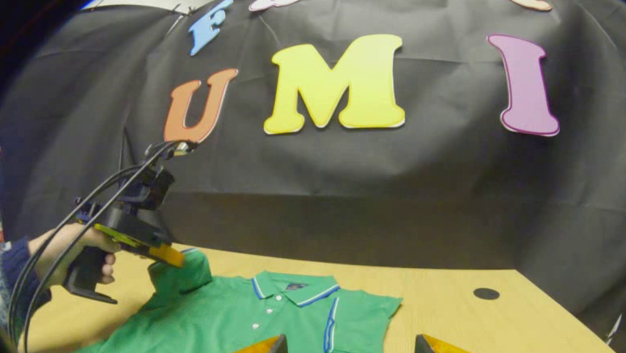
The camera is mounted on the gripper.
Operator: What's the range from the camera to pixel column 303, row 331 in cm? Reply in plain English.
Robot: Pixel column 303, row 331 is at a depth of 30.3 cm.
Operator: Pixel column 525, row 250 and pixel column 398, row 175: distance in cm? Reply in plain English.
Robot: The 3D distance between pixel column 525, row 250 and pixel column 398, row 175 comes to 37.7 cm.
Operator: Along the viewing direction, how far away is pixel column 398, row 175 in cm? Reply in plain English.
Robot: The range from the camera to pixel column 398, row 175 is 52.1 cm.
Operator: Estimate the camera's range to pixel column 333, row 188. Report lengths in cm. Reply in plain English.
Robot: The camera depth at pixel column 333, row 188 is 57.4 cm.
